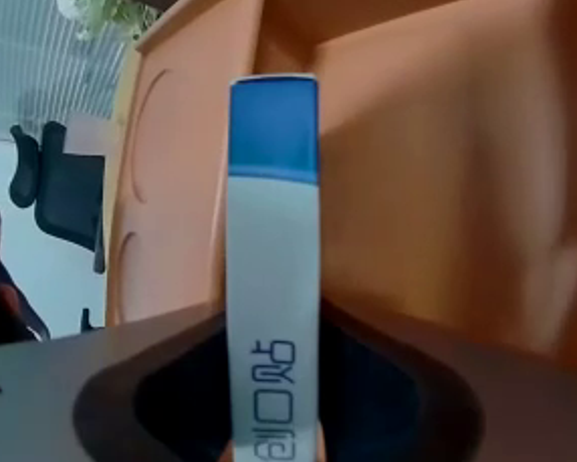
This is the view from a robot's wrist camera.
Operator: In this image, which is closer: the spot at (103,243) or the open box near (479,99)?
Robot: The open box near (479,99).
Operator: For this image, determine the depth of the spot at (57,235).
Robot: About 43 inches.
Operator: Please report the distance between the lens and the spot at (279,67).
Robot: About 5 inches.
